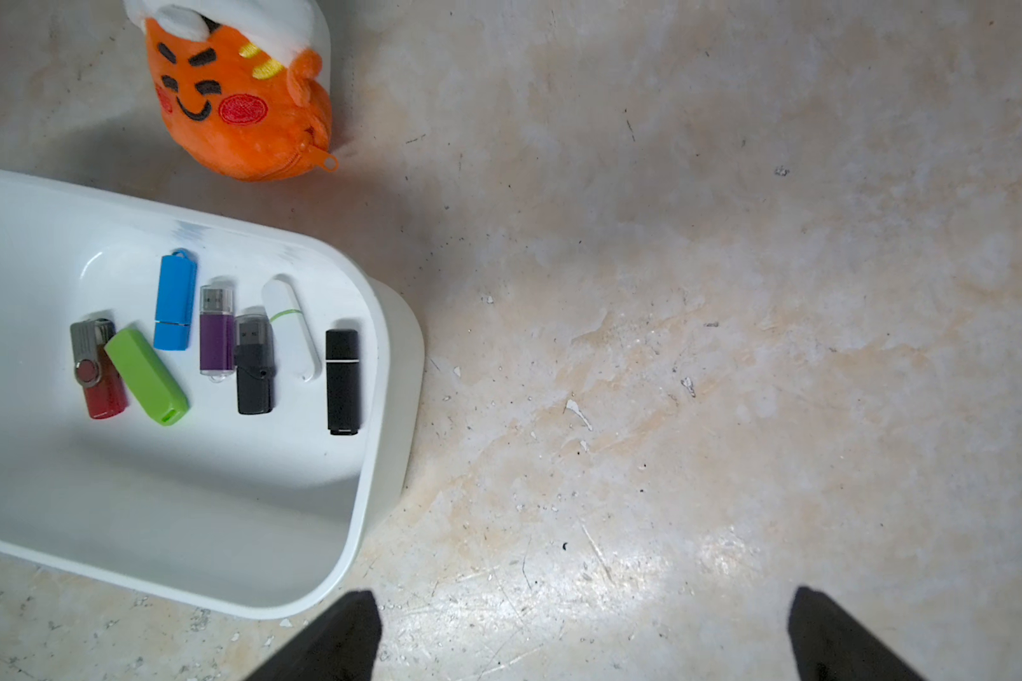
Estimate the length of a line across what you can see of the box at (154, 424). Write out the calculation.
Actual size ≈ 16.4 cm
Endpoints: (119, 585), (201, 212)
Size in pixels = √((201 − 119)² + (585 − 212)²) = 382 px
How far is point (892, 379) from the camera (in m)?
0.233
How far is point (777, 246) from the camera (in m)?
0.235
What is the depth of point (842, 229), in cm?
23.2
